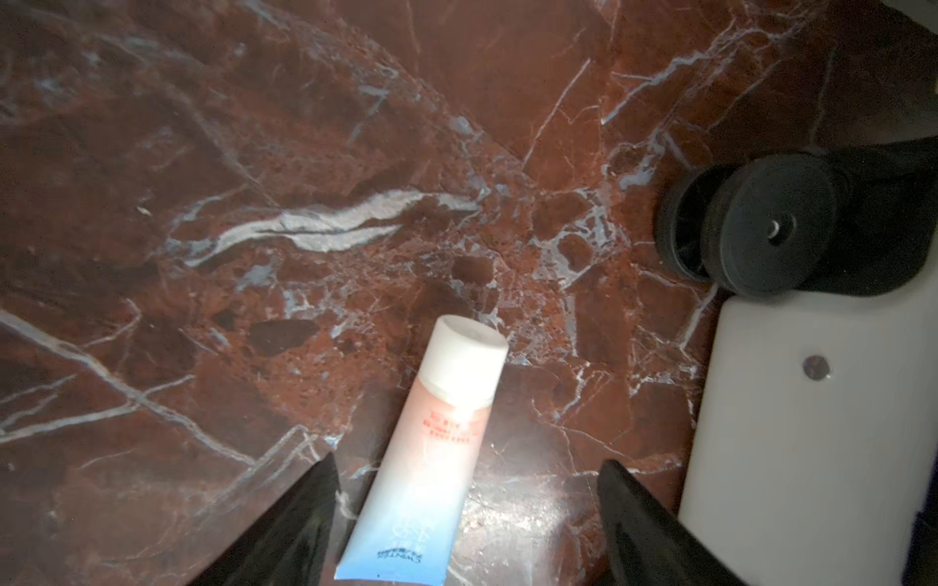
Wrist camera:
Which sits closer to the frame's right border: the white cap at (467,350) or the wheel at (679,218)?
the wheel
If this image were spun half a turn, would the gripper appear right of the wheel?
yes
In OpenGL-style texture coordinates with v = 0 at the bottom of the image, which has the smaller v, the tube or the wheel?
the tube
